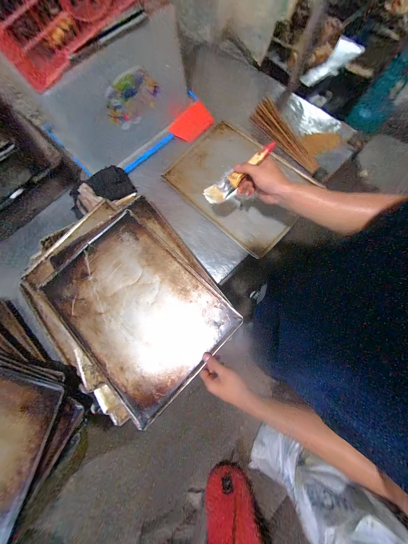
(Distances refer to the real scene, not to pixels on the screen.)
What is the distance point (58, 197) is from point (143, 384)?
0.663 m

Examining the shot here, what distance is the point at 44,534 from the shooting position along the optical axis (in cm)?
41.6

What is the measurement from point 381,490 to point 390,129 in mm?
2229

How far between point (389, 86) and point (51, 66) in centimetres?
172.5

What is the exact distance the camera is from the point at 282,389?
379mm

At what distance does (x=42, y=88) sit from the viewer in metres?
0.422

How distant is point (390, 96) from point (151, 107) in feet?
5.164

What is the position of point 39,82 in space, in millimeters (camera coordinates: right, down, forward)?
(-381, -440, 413)

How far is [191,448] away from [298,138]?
64.08 inches

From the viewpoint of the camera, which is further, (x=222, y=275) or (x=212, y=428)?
(x=212, y=428)

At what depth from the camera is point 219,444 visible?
1.138 meters

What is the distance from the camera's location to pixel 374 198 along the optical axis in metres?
0.335

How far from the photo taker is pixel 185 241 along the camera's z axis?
1.846ft

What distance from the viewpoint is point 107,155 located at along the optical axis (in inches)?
23.82

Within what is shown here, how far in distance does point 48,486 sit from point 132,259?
0.527 meters

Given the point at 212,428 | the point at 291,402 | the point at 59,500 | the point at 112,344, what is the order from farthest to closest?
the point at 212,428 → the point at 59,500 → the point at 112,344 → the point at 291,402

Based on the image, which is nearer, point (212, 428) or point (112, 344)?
point (112, 344)

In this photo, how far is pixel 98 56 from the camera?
0.439 metres

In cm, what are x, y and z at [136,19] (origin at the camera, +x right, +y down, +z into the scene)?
(-16.5, -61.9, 43.7)

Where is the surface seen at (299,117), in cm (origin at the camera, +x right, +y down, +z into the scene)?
(34.6, -56.2, 64.7)

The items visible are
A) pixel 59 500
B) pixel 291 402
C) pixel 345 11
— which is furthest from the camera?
pixel 345 11

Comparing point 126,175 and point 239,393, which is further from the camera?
point 126,175

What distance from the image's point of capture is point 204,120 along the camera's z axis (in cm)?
64.7
